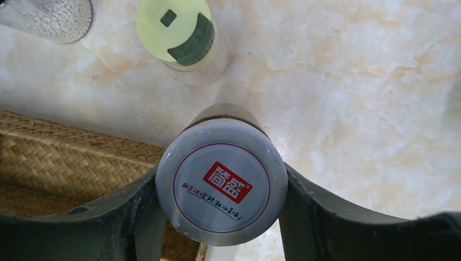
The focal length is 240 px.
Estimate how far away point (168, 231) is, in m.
0.253
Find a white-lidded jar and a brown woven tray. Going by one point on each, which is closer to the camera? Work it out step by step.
White-lidded jar: at (221, 179), depth ≈ 10.4 cm
Brown woven tray: at (66, 163), depth ≈ 26.3 cm
Comparison: 10.4 < 26.3
Closer: white-lidded jar
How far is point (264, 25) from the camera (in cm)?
24.2
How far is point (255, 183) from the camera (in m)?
0.104
